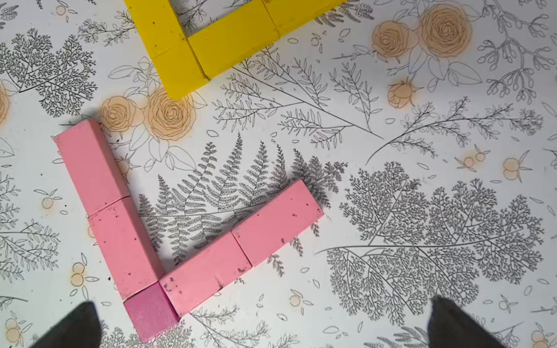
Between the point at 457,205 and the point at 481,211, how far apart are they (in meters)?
0.018

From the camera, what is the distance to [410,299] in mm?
261

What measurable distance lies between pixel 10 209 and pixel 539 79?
41.4 centimetres

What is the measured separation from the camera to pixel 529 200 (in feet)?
0.848

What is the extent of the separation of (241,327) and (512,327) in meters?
0.195

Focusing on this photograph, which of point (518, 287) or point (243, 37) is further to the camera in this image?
point (518, 287)

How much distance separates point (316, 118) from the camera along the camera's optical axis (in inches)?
9.95

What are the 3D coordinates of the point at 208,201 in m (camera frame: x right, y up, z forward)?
(-0.053, -0.018, 0.255)

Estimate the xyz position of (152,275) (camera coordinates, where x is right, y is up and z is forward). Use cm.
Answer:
(-9.0, -6.6, 24.2)

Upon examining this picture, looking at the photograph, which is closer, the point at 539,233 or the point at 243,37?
the point at 243,37

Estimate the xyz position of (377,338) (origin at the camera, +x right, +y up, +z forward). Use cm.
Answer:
(7.1, -10.9, 26.3)

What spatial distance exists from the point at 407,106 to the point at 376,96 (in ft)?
0.079

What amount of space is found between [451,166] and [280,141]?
0.128 metres

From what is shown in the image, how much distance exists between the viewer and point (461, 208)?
25.8 cm

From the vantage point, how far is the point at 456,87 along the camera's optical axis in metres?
0.253

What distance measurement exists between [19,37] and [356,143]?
278 millimetres

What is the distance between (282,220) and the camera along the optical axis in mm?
242

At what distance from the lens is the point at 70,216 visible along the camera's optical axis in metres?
0.254

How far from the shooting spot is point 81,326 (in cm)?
9.2

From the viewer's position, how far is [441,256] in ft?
0.853
